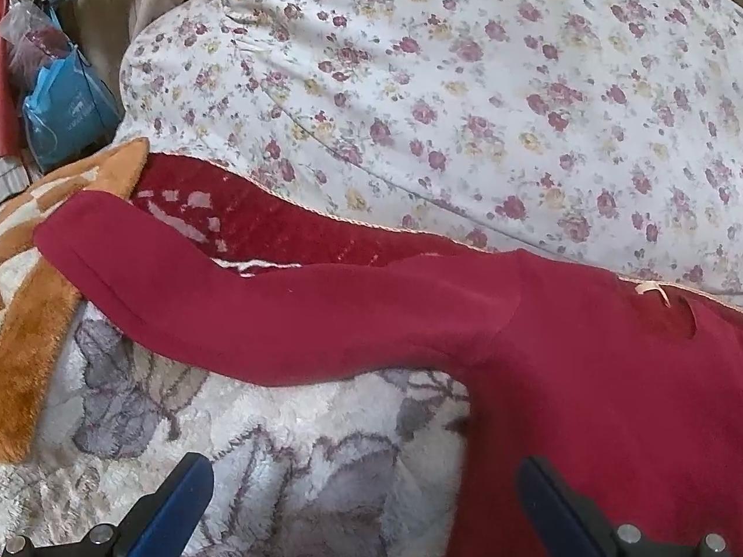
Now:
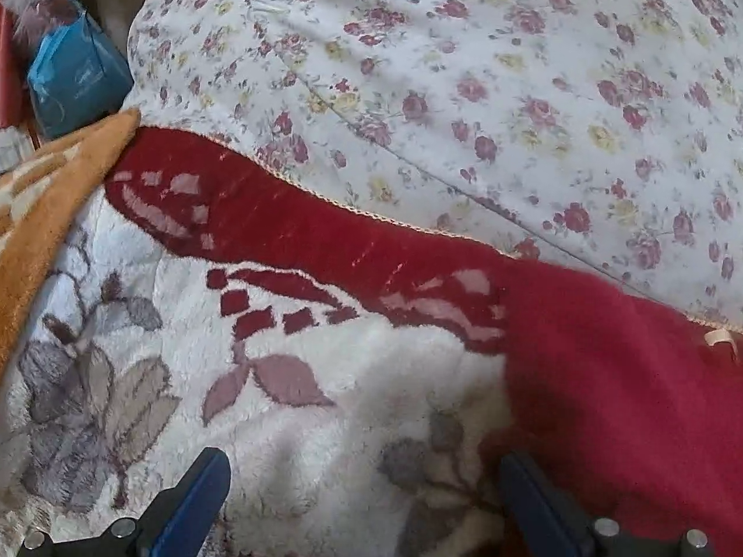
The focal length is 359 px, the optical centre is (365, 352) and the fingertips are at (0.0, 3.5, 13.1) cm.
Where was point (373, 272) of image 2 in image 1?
[354, 263]
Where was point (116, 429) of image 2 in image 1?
[161, 387]
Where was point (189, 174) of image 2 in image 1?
[201, 192]
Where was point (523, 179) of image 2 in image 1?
[468, 182]
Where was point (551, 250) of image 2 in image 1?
[495, 235]
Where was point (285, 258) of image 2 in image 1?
[285, 256]
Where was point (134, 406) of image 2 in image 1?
[176, 369]
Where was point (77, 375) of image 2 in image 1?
[124, 349]
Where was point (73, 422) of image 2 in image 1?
[121, 387]
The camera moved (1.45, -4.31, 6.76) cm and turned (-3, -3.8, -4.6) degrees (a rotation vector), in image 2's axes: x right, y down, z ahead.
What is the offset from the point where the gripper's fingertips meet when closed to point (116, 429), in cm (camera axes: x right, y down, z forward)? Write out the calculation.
In image 1: (161, 387)
Lens distortion: too large to triangulate
Estimated depth ≈ 17.3 cm
Right of the camera ≈ -14.8 cm
Down from the camera ≈ 4.6 cm
Offset = (right, down, depth) - fingertips = (-14.8, 4.6, 17.3) - (0.0, 3.5, 13.1) = (-14.8, 1.1, 4.2) cm
Between the fingers? no
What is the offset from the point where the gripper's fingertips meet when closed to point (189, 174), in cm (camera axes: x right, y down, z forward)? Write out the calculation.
In image 1: (201, 192)
Lens distortion: too large to triangulate
Estimated depth ≈ 24.5 cm
Right of the camera ≈ -14.6 cm
Down from the camera ≈ -14.7 cm
Offset = (right, down, depth) - fingertips = (-14.6, -14.7, 24.5) - (0.0, 3.5, 13.1) = (-14.6, -18.2, 11.4) cm
Between the fingers? no
